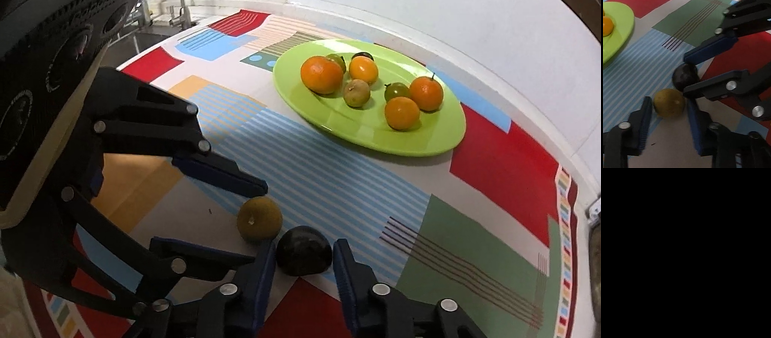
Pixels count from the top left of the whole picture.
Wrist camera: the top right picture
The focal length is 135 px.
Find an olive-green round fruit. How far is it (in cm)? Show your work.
Pixel: (669, 103)
Opposite edges: (653, 103), (685, 103)
Apparent span = 685 - 653 = 32 px
Real span ~ 2.7 cm
Depth = focal length * real span / apparent span = 135 * 2.7 / 32 = 11.4 cm
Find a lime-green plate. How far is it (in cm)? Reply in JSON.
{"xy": [622, 20], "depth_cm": 20.0}
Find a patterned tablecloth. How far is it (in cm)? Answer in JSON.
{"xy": [635, 57], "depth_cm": 16.8}
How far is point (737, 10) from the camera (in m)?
0.109
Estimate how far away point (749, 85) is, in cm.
7.4
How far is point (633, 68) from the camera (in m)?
0.158
